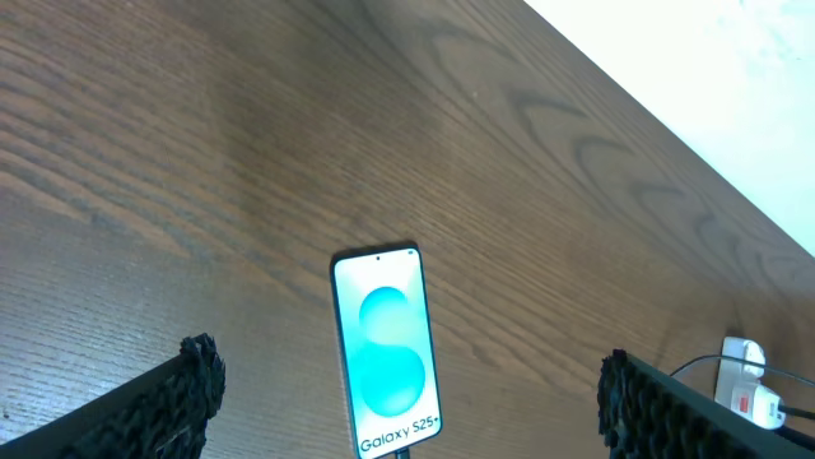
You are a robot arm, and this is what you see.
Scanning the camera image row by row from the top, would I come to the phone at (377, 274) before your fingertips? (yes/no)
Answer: yes
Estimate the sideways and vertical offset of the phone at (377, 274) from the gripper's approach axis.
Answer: left: 26 mm and down: 101 mm
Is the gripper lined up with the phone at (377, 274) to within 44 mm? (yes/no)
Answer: no
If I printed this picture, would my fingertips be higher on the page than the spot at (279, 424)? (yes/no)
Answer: yes
